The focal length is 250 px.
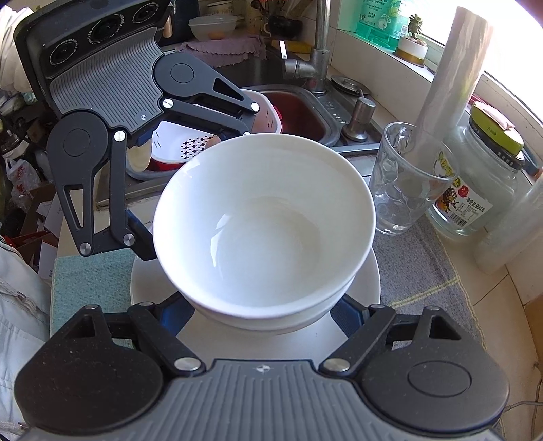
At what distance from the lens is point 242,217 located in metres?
0.148

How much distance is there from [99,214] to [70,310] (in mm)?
120

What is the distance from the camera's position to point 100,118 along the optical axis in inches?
4.71

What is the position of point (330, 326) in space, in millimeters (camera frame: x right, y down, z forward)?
(52, 72, 180)

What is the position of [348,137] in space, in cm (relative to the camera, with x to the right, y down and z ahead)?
(12.8, -14.3, 34.5)

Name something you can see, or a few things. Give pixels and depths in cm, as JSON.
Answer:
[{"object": "sink", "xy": [299, 112], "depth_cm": 39.6}]

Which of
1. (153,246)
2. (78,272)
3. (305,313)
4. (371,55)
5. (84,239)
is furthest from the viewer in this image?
(371,55)

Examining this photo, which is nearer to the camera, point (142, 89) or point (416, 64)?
point (142, 89)

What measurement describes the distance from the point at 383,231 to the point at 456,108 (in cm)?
18.7

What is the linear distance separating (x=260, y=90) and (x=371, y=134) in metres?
0.225

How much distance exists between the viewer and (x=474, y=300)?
0.204 metres

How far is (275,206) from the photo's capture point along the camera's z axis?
0.486 ft

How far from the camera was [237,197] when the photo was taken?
145 millimetres

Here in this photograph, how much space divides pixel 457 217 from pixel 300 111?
303 millimetres

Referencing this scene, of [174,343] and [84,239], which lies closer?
[174,343]

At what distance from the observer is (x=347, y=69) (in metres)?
0.469

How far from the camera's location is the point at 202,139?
447 mm

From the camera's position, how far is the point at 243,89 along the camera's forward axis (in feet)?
1.355
